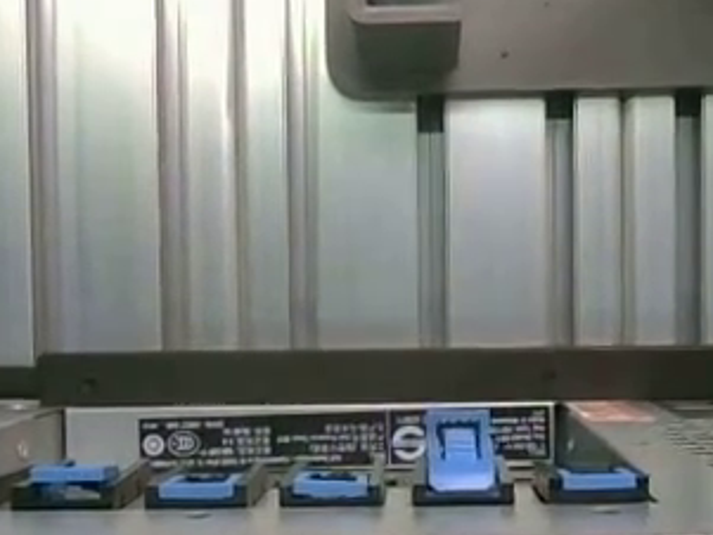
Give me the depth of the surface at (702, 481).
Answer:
14.9 cm
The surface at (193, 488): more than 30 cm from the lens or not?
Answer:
no
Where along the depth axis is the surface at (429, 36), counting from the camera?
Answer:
25.7 cm
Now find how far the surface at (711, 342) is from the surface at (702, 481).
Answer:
14.1 cm
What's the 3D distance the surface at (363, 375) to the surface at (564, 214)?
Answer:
8.0 cm
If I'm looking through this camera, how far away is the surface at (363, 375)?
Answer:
27.3 cm
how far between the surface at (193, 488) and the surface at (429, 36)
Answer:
15.6 cm
